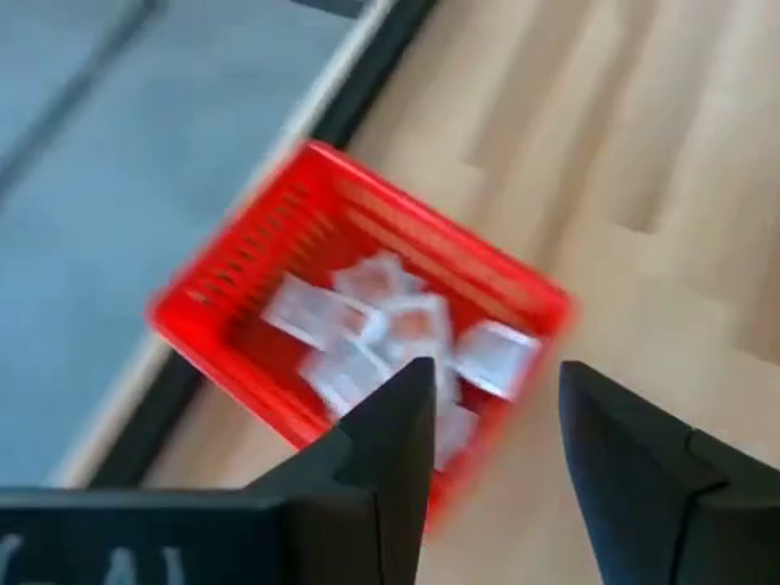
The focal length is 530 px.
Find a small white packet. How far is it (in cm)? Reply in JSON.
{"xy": [496, 350], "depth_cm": 25.3}
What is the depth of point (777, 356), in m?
0.259
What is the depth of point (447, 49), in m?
0.352
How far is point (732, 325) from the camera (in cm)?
26.7
